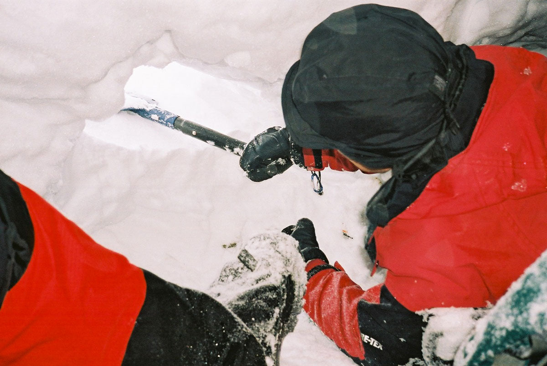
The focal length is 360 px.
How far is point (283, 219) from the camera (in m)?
1.167
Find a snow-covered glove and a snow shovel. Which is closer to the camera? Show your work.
Snow-covered glove: pixel (268, 154), depth ~ 94.5 cm
Snow shovel: pixel (188, 127), depth ~ 105.0 cm
Comparison: 94.5 < 105.0
Closer to the camera: snow-covered glove
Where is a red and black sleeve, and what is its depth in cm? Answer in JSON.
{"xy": [361, 317], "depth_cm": 69.1}
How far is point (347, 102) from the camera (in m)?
0.498
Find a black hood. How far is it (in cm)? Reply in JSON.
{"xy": [385, 98], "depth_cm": 48.2}
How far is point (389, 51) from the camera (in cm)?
47.9
